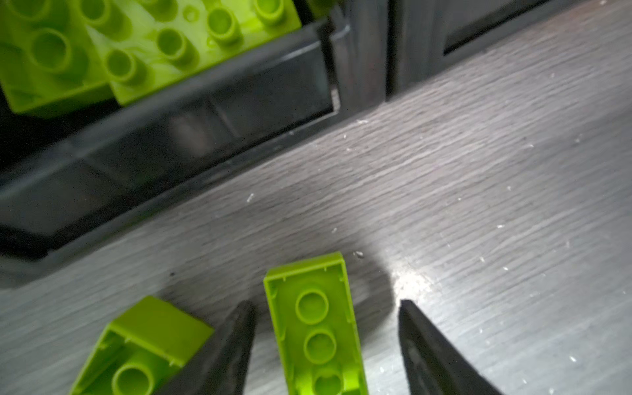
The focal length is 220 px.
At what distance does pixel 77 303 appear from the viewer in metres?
0.089

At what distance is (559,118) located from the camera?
0.336 feet

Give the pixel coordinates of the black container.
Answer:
(204, 130)

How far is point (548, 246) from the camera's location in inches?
4.14

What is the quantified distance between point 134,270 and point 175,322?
0.027 meters

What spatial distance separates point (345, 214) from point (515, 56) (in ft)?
0.334

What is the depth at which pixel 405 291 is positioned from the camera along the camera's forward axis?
0.328 feet

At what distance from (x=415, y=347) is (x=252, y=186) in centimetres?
8.4

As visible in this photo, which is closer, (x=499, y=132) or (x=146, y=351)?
(x=146, y=351)

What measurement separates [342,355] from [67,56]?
0.450 feet

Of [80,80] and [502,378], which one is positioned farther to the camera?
[502,378]

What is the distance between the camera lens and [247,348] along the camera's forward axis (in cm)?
9.1

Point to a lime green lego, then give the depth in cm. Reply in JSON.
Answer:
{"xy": [315, 321], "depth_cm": 8.2}

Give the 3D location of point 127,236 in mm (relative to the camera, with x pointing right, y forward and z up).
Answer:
(-79, 90, -18)

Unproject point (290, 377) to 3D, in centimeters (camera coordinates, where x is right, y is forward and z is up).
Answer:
(-1.2, 8.4, -6.7)

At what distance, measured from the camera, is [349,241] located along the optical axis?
0.097 m

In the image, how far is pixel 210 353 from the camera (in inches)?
2.61

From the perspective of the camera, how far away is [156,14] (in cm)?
6.7
